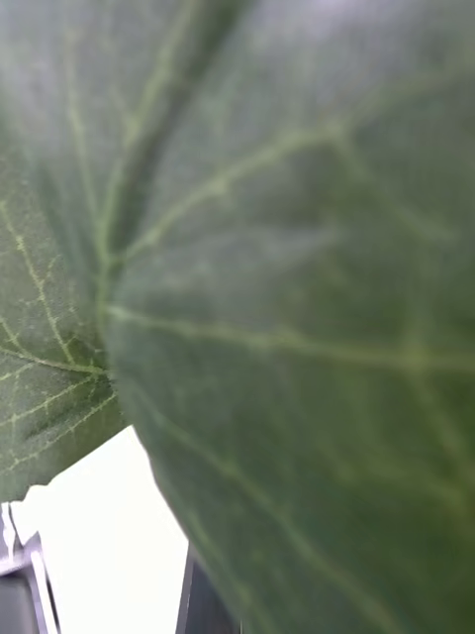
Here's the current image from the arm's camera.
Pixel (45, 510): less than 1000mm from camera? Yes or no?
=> Yes
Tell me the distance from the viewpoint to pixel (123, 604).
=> 348mm
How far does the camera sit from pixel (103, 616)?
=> 354mm
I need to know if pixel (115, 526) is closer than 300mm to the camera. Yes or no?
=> No
